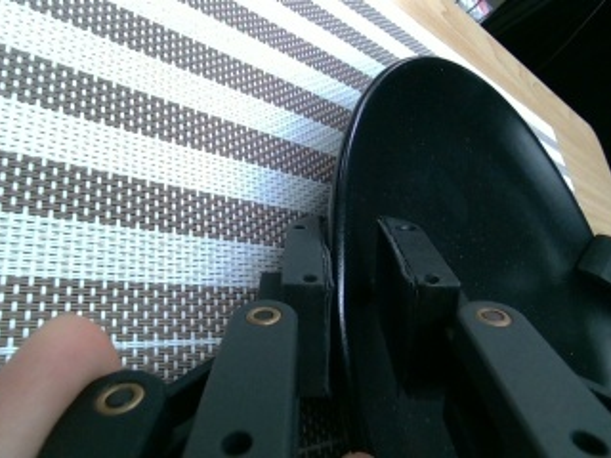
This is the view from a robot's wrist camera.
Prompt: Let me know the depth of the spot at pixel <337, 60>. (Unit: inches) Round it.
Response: Around 6 inches

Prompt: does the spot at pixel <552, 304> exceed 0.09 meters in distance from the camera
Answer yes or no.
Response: Yes

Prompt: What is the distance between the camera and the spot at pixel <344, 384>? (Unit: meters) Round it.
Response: Around 0.07 meters

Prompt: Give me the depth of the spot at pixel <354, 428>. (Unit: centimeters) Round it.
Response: Around 7 centimeters

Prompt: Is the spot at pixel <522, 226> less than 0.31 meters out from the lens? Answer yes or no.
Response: Yes

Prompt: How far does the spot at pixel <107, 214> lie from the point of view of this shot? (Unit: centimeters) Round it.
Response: Around 8 centimeters

